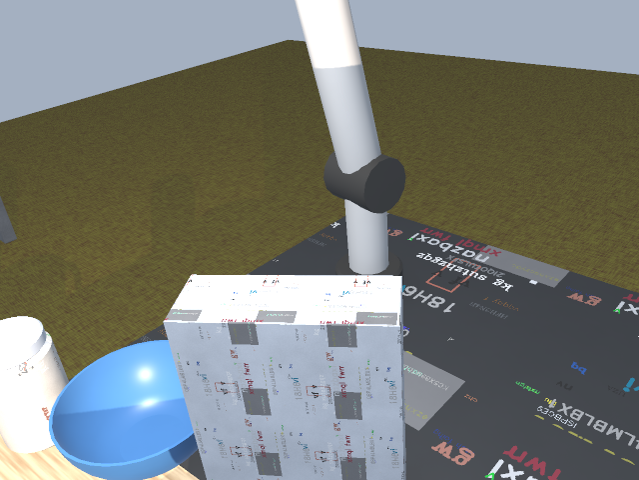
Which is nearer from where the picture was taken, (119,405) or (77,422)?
(77,422)

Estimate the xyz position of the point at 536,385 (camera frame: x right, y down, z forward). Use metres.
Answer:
(0.236, 0.158, 0.631)

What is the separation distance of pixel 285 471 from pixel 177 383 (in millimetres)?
214

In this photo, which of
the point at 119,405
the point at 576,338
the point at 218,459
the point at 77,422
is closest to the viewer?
the point at 218,459

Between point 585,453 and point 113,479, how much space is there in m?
0.440

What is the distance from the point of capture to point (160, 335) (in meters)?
0.766

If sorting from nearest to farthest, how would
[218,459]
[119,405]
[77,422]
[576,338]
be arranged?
[218,459] < [77,422] < [119,405] < [576,338]

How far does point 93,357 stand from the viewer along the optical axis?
1.908m

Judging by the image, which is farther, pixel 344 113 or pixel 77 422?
pixel 344 113

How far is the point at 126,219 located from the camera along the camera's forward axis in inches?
109.78

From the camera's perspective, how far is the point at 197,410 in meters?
0.460

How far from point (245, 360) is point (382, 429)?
0.388 feet

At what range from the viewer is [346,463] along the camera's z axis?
0.467m

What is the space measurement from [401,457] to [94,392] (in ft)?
1.148

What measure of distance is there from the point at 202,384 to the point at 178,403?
22.0 centimetres

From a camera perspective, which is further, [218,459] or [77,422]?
[77,422]

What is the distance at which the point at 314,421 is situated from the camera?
17.63 inches

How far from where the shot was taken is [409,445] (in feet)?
1.891

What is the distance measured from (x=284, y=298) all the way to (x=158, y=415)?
0.295 meters

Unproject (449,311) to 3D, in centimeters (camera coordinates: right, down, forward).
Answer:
(17.0, 9.3, 75.6)

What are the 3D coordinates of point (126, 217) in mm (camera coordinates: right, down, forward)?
(-936, -109, 2808)

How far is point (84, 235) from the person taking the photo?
8.794 ft

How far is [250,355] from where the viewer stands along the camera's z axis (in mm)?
422
